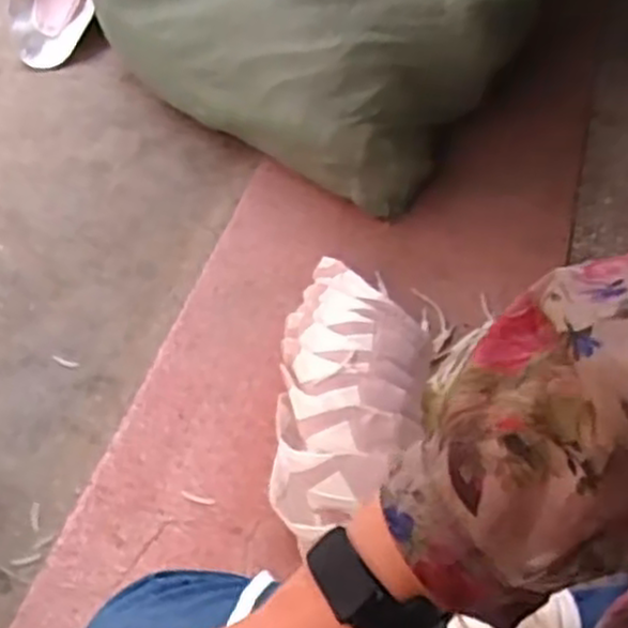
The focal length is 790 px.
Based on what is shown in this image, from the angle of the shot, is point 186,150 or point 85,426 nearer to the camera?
point 85,426

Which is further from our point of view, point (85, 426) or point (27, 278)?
point (27, 278)

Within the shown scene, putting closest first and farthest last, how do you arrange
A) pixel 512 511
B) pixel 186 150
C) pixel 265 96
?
1. pixel 512 511
2. pixel 265 96
3. pixel 186 150

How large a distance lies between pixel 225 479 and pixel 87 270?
409mm

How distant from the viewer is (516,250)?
4.137 feet

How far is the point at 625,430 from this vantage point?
0.993 ft

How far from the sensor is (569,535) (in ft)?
1.086

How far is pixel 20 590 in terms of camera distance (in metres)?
0.889

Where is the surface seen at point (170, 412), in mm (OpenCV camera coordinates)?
(-187, 127, 1024)

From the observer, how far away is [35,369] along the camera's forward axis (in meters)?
1.065

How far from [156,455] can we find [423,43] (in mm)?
686

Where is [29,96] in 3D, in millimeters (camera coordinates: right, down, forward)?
(-534, -407, 1412)

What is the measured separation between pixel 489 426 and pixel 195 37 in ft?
3.338

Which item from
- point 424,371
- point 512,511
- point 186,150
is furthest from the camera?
point 186,150

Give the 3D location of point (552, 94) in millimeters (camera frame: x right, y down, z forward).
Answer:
(421, -389, 1395)

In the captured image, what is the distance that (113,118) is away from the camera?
1387 mm

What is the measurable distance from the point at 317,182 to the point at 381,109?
0.509ft

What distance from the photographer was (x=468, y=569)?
0.335 meters

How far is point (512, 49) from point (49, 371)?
87.5 cm

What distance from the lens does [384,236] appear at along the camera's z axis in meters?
1.247

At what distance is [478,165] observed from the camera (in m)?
1.395

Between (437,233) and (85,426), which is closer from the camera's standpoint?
(85,426)

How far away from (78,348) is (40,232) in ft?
0.792
